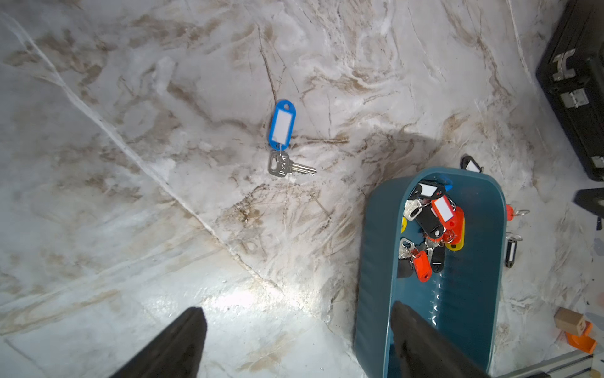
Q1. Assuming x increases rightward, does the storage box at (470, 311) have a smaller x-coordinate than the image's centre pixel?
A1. no

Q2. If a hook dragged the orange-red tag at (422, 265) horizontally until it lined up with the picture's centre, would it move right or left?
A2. left

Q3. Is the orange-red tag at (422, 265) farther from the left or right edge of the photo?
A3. left

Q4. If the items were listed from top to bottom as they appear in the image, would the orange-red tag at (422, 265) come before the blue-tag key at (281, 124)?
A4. no

